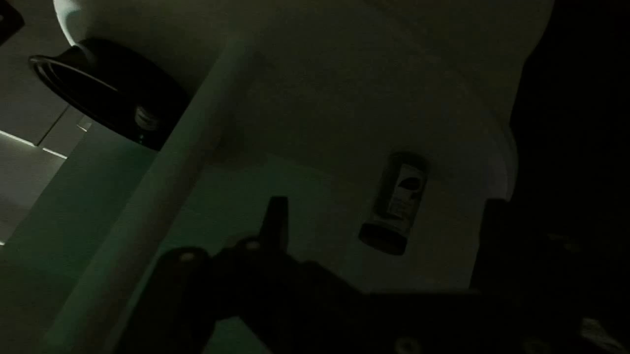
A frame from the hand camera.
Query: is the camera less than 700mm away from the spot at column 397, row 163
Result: yes
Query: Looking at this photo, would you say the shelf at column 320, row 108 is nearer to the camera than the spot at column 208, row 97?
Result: no
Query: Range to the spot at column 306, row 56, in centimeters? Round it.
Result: The camera is 27cm from the spot at column 306, row 56.
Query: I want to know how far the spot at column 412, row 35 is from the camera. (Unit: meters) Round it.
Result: It's about 0.22m away.
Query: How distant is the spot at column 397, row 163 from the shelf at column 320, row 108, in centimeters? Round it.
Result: roughly 9cm
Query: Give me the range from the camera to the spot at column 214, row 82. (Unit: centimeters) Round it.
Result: 27cm or so.
